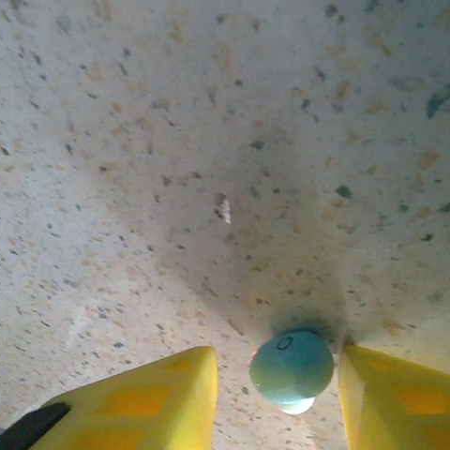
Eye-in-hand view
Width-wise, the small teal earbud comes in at 1.7 cm.
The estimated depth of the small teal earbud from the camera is 8.4 cm.
